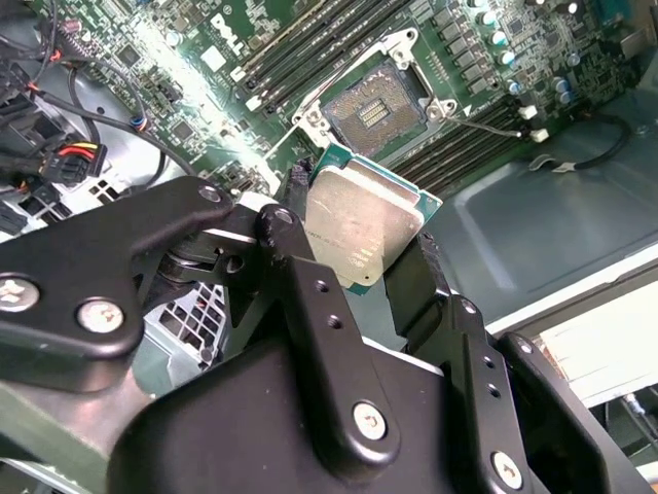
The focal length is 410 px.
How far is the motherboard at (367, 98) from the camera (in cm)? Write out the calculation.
Real size ≈ 33.5 cm
Endpoints: (142, 98), (613, 98)
Size in pixels = 613 - 142 = 471 px
Depth = focal length × real size / size in pixels = 410 × 33.5 / 471 = 29.2 cm
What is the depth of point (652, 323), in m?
0.41
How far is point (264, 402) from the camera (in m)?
0.07
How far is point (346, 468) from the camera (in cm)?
6.0
